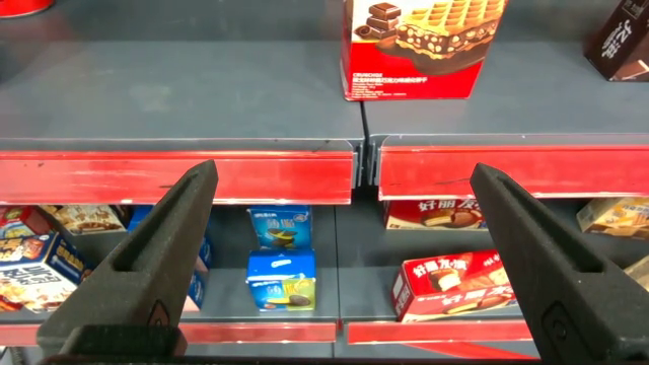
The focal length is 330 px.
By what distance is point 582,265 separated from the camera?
0.081 m

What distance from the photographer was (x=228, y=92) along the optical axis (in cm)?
27.3

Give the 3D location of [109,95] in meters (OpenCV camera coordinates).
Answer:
(-0.178, -0.072, 0.273)

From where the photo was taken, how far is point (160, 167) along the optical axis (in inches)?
9.38

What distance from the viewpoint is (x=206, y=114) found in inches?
10.07

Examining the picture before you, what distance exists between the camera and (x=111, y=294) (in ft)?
0.227

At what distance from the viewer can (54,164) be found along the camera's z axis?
23.5cm

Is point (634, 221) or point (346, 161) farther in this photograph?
point (634, 221)

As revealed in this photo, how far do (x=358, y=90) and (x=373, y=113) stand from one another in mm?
21

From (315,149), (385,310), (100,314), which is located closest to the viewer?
(100,314)

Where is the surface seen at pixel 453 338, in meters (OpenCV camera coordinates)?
(0.218, 0.259, 0.547)

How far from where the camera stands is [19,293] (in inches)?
19.43

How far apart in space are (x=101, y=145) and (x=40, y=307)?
48.4 centimetres

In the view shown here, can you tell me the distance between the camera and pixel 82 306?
66 millimetres

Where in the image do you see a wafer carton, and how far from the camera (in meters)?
(421, 46), 0.228 meters

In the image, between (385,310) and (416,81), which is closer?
(416,81)

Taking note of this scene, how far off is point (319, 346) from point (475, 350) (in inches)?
10.30

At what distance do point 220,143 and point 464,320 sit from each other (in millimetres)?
498
